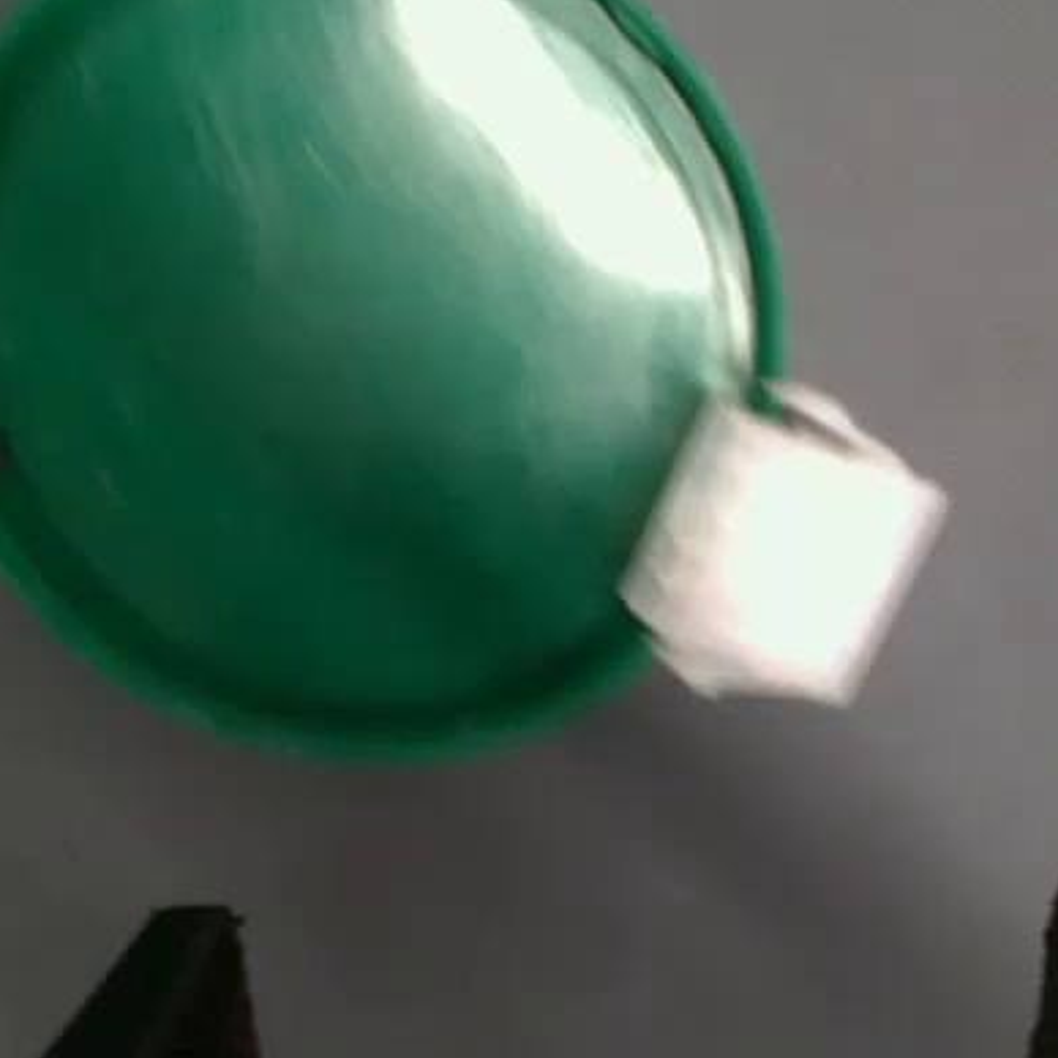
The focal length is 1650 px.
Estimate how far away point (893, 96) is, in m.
0.17
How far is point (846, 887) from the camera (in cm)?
18.9
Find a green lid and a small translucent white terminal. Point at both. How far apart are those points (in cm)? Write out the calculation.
Green lid: at (342, 241), depth ~ 17.1 cm
Small translucent white terminal: at (792, 530), depth ~ 16.9 cm
Offset in the image plane ~ 5.5 cm
Depth offset = 17.1 - 16.9 = 0.2 cm
Total distance = sqrt(offset in the image plane**2 + depth offset**2) = sqrt(5.5**2 + 0.2**2) = 5.5 cm
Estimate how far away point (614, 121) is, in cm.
16.8
